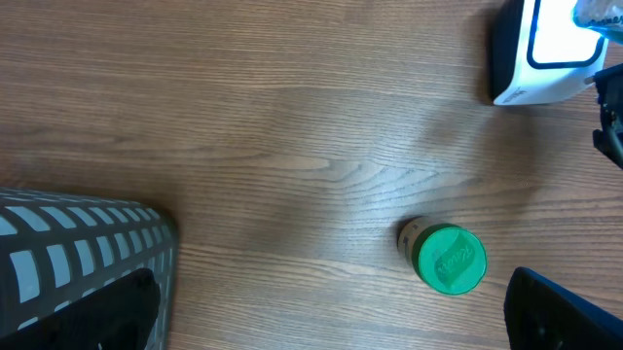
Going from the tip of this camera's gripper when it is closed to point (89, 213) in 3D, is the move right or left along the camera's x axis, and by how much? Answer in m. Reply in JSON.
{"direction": "left", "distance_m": 0.165}

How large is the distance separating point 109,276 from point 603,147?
38.7 centimetres

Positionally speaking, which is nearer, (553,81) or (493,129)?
(553,81)

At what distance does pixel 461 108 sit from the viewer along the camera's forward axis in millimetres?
384

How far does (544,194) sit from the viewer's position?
37.8 centimetres

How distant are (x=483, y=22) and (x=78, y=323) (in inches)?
18.36

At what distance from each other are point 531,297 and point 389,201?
312 mm

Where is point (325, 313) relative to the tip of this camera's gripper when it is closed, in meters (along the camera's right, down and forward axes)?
(0.017, 0.134, 0.290)

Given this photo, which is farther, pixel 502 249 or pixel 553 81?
pixel 502 249

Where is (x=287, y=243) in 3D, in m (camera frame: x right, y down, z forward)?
(-0.030, 0.083, 0.388)

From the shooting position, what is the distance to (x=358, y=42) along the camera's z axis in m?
0.390

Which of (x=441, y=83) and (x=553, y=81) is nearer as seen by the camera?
(x=553, y=81)

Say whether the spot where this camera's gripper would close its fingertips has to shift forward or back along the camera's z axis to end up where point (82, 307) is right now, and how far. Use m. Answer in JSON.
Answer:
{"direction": "back", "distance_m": 0.031}

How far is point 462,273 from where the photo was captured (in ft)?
0.971

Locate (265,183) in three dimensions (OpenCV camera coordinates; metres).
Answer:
(-0.058, 0.009, 0.391)

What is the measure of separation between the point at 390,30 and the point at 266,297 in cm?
36.4

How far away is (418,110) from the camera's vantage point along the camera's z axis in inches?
15.19

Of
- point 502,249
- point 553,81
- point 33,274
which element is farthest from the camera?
point 502,249

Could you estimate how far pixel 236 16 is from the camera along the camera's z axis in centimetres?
39.6

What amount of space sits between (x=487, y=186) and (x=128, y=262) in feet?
1.266

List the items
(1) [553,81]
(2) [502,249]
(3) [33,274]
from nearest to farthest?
1. (3) [33,274]
2. (1) [553,81]
3. (2) [502,249]

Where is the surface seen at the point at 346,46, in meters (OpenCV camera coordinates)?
(0.042, -0.161, 0.391)

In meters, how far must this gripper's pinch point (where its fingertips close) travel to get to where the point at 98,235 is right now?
0.196

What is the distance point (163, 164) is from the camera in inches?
15.58

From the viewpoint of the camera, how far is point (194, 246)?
1.285 ft

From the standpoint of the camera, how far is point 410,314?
38.2 centimetres

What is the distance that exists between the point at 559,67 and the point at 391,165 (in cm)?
19.4
